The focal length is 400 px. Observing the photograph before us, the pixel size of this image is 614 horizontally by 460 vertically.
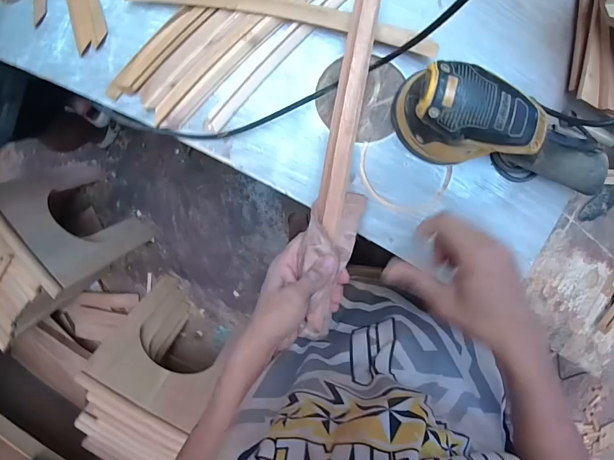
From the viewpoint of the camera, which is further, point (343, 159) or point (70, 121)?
point (70, 121)

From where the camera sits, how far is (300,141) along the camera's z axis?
1.562ft

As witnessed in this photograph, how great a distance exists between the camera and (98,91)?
1.541 ft

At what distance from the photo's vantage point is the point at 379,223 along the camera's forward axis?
0.485 m

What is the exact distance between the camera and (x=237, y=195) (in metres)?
1.327

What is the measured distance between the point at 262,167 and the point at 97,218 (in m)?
1.135

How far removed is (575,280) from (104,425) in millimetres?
1113

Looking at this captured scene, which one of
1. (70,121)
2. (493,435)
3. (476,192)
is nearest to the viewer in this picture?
(493,435)

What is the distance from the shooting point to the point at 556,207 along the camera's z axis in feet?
1.531

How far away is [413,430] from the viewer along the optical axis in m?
0.260

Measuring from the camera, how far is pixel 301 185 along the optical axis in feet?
1.581

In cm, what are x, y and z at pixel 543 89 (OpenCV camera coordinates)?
(30.4, -19.7, 44.1)

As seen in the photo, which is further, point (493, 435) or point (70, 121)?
point (70, 121)

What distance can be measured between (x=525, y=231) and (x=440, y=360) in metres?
0.217

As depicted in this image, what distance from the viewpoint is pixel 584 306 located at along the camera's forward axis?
19.04 inches

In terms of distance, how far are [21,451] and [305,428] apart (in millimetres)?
962

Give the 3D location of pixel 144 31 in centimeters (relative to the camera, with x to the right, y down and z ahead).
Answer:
(-21.4, -26.7, 45.3)

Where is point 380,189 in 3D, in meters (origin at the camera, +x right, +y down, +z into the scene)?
(0.088, -0.050, 0.481)

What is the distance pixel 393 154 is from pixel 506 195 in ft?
0.514

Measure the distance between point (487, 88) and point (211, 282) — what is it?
1210 millimetres

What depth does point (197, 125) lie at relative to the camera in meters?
0.472

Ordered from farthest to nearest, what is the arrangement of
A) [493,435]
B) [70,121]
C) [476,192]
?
[70,121], [476,192], [493,435]
